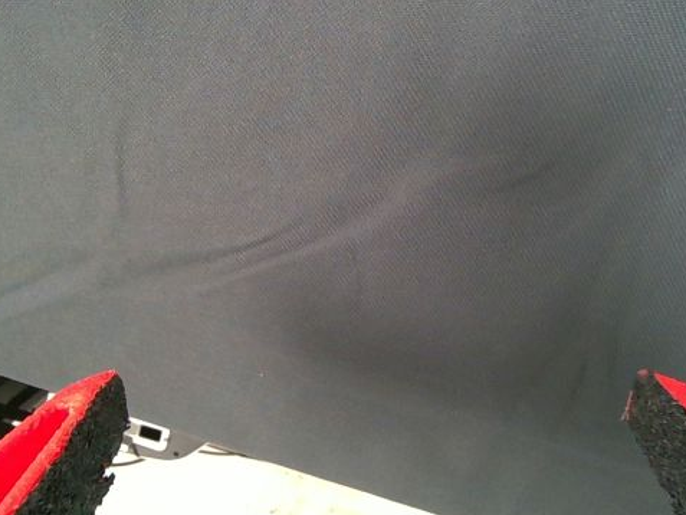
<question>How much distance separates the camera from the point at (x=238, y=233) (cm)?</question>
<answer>17.1 cm</answer>
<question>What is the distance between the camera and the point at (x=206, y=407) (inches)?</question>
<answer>7.8 in</answer>
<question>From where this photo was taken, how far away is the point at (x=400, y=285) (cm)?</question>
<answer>17.5 cm</answer>
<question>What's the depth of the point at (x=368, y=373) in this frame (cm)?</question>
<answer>18.9 cm</answer>
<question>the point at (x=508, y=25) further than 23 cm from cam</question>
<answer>no</answer>
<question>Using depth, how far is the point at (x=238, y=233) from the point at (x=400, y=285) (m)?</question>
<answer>0.053 m</answer>
